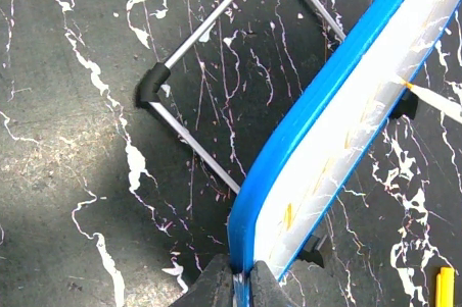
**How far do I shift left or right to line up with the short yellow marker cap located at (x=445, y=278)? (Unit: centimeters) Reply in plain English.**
To be in line with the short yellow marker cap located at (x=445, y=278), the fingertips should slide 18.1cm right.

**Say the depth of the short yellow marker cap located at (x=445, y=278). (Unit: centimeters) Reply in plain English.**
Along the camera's viewing axis, the short yellow marker cap located at (x=445, y=278) is 39.5cm out.

